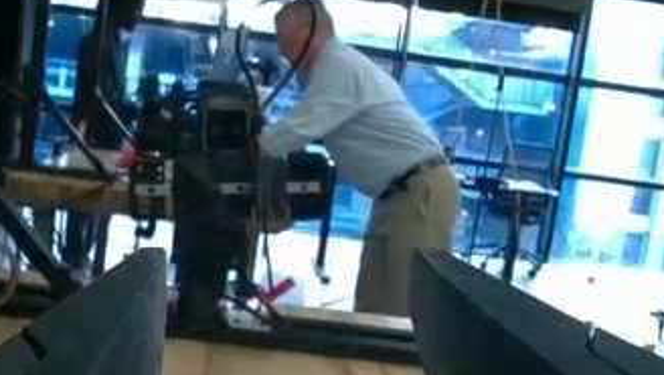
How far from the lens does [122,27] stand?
361.0 cm

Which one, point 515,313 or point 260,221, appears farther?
point 260,221

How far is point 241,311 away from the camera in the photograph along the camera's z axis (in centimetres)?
80.4

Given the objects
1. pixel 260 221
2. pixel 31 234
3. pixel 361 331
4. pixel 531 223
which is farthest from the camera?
pixel 531 223

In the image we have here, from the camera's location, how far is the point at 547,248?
496.5cm

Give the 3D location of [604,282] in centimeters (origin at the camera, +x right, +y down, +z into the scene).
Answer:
(188.0, 66.2, 492.9)

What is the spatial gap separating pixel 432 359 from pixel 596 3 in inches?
216.55

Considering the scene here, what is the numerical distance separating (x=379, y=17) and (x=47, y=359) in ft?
16.38

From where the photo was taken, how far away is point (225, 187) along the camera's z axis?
600mm

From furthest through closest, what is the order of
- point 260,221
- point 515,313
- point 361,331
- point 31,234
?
point 361,331
point 31,234
point 260,221
point 515,313

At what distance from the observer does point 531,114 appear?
5074mm

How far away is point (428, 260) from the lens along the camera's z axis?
0.10 m

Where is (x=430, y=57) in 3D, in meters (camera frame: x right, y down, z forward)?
(0.698, -0.951, 4.949)

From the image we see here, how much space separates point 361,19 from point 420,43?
0.47m

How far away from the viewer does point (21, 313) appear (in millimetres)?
717

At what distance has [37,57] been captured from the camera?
97.01 inches

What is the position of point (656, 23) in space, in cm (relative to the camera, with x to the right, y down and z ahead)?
(235.3, -120.7, 514.4)

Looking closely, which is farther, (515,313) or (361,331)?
(361,331)

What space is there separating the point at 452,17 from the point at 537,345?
16.758ft

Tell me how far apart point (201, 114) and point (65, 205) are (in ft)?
3.77

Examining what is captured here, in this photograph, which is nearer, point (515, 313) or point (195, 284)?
point (515, 313)

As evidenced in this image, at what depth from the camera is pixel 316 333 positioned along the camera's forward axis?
79.4 centimetres
